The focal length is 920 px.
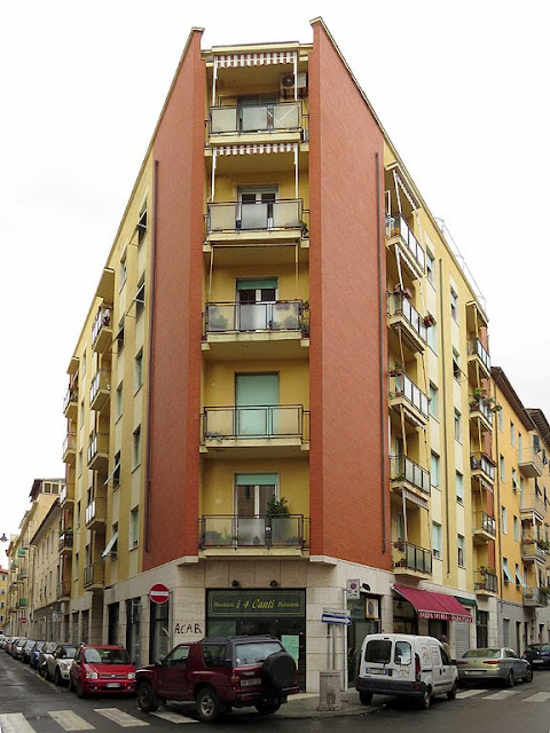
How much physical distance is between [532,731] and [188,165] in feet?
62.2

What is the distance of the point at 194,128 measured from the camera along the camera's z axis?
2817 cm

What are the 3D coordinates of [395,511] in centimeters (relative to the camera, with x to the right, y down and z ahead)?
(416, 499, 3173)

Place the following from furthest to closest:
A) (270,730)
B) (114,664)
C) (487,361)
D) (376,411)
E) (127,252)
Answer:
(487,361), (127,252), (376,411), (114,664), (270,730)

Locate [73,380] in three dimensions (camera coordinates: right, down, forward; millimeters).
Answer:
(-12397, 883, 56781)

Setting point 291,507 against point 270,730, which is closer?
point 270,730

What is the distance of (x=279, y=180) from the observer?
93.4 ft

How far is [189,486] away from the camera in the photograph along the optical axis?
25172mm

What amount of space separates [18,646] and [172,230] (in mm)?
34518

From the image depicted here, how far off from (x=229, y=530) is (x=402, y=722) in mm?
7951

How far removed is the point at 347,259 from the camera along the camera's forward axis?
28.5m

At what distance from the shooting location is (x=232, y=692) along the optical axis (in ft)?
57.6

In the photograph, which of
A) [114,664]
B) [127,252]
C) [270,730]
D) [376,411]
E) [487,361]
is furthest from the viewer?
[487,361]

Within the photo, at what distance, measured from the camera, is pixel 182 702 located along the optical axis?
20672 mm

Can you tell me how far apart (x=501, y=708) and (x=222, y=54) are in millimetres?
19895

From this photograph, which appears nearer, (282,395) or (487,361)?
(282,395)

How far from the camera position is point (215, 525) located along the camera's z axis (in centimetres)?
2475

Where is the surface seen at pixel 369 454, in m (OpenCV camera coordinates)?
(2.93, 2.72, 28.58)

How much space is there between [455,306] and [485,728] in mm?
27472

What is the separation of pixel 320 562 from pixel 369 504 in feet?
14.4

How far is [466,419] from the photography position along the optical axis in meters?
41.9

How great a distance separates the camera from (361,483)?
2761 centimetres

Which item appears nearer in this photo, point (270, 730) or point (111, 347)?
point (270, 730)
